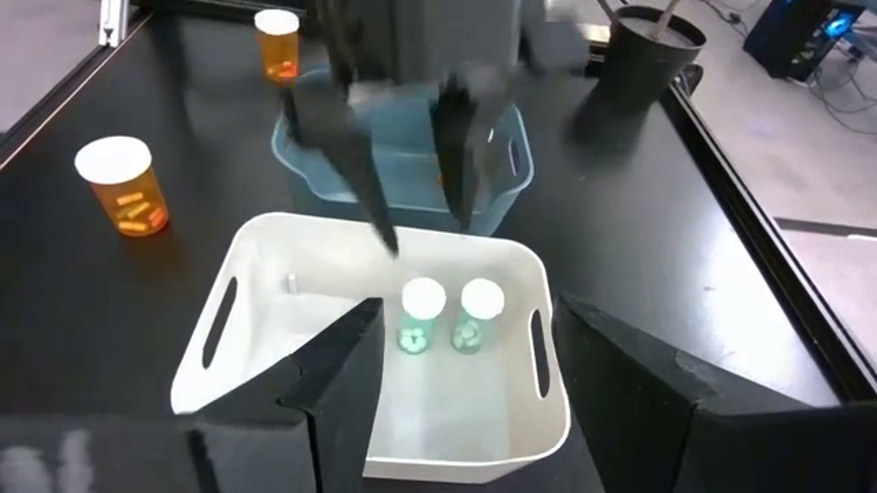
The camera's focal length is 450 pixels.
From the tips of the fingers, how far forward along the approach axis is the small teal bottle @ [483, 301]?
15 cm

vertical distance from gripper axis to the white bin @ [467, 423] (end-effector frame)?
16 cm down

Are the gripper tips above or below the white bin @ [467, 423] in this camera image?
above

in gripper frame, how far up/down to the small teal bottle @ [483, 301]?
8 cm down

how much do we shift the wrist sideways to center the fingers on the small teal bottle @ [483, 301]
2 cm to the right

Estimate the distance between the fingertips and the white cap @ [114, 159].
32 cm

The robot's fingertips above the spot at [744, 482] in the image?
yes

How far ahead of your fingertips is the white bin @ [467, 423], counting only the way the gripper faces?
13 cm

